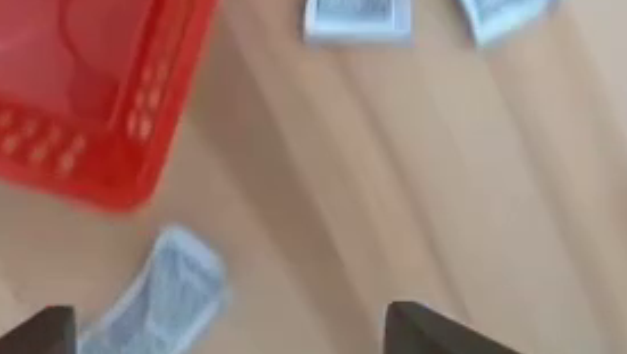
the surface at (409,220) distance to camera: 23.0 centimetres
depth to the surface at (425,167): 23.1 centimetres
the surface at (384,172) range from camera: 22.8 centimetres
